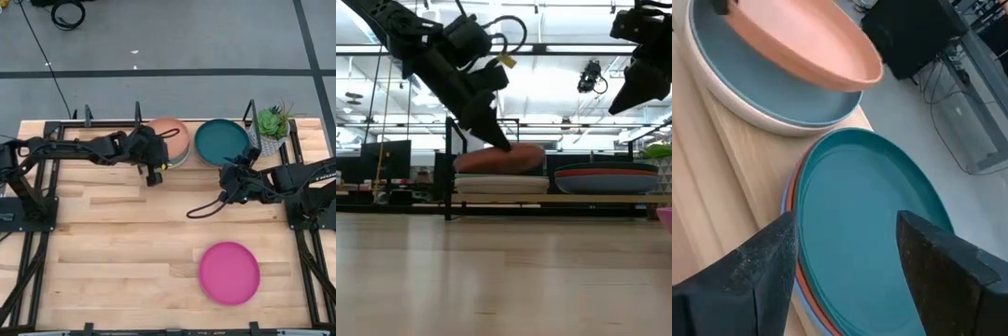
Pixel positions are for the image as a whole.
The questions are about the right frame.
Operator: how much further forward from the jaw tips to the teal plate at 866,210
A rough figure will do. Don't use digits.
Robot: sixteen centimetres
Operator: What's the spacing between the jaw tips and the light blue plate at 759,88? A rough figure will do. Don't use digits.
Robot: twenty-one centimetres
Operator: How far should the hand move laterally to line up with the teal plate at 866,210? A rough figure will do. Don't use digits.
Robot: right three centimetres
